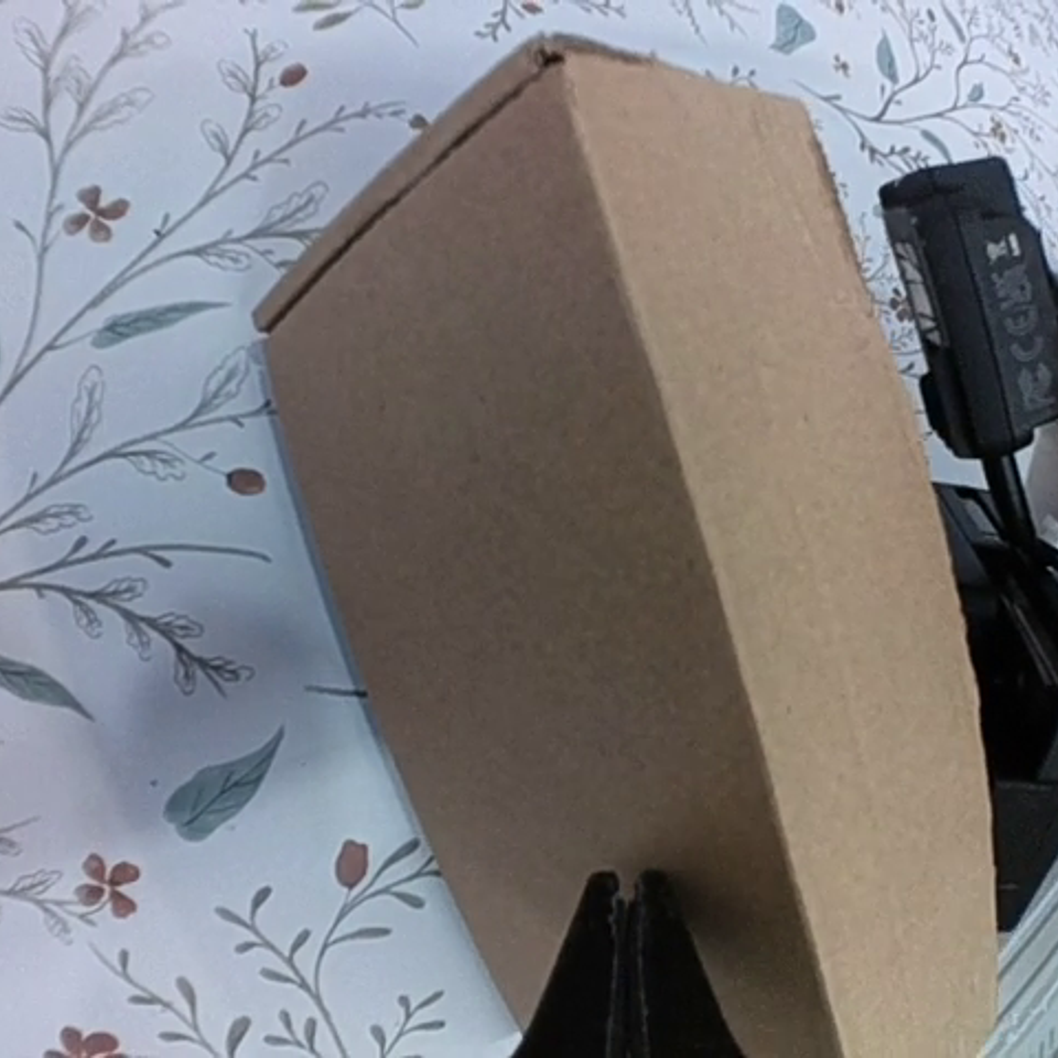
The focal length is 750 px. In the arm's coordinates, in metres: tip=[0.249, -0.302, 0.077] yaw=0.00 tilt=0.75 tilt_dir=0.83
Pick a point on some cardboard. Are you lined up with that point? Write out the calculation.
Cardboard: pixel (600, 428)
Spot straight below the gripper: (542, 850)
Gap right in the picture: about -0.010 m (measured in the arm's xy plane; from this camera angle, the point appears right of the landing spot)
Gap up in the picture: about 0.061 m
Picture right, in the arm's axes = (cos(yaw), sin(yaw)) = (cos(0.00), sin(0.00)) = (1.000, 0.000)
Picture up, in the arm's axes = (-sin(yaw), cos(yaw)) = (0.000, 1.000)
Move = gap right * picture right + gap up * picture up = -0.010 * (1.000, 0.000) + 0.061 * (0.000, 1.000) = (-0.010, 0.061) m
Target = tip + move = (0.249, -0.302) + (-0.010, 0.061) = (0.239, -0.241) m
Length of the move = sqrt((-0.010)^2 + 0.061^2) = 0.062 m
Lined up (within 0.02 m)? 0.062 >= 0.02, so no
